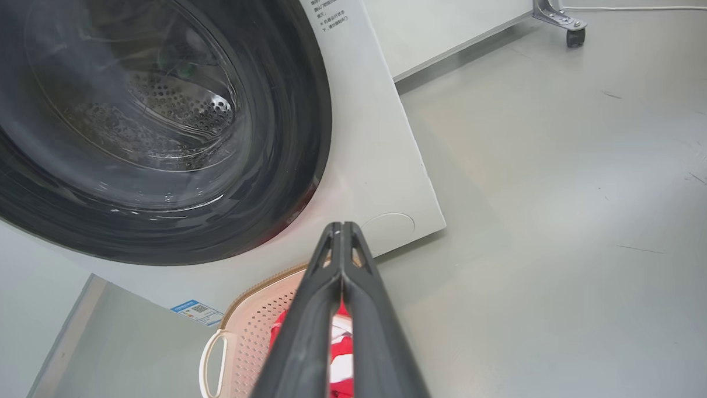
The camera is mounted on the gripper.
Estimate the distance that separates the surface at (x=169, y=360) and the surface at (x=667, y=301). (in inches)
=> 39.4 inches
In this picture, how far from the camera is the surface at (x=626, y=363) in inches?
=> 12.9 inches
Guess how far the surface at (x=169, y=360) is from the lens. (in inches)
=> 27.5 inches
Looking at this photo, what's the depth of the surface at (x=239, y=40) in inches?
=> 12.9 inches
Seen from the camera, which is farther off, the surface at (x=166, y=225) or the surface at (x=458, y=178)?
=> the surface at (x=458, y=178)
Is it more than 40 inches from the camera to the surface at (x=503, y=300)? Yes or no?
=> no
